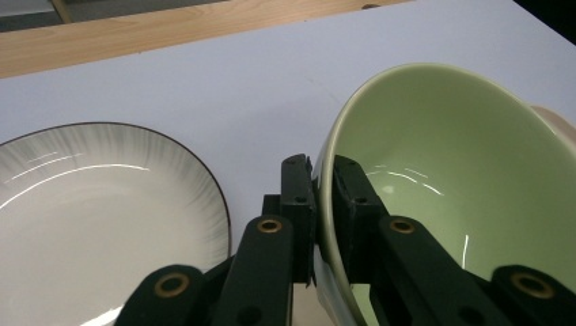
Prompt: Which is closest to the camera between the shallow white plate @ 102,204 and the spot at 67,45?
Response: shallow white plate @ 102,204

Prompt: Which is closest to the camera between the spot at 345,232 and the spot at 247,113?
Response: spot at 345,232

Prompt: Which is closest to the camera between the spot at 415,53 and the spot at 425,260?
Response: spot at 425,260

